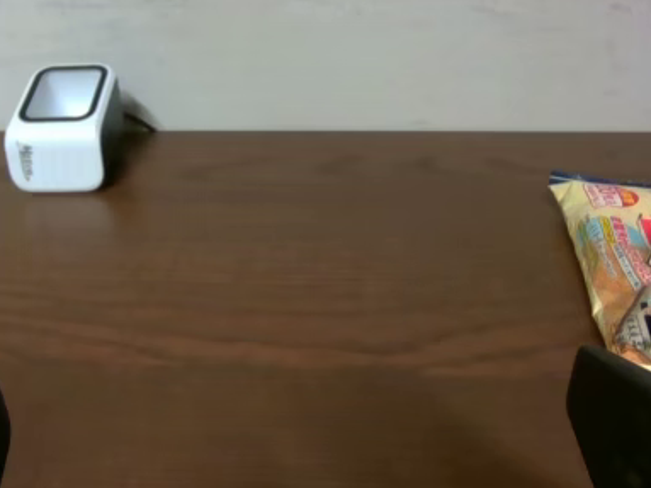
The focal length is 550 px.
Approach-axis distance from fingertips to the white barcode scanner at column 65, row 128, please.
around 0.400 m
Tell me which way, left or right, the TCP should go for the white barcode scanner at column 65, row 128.
left
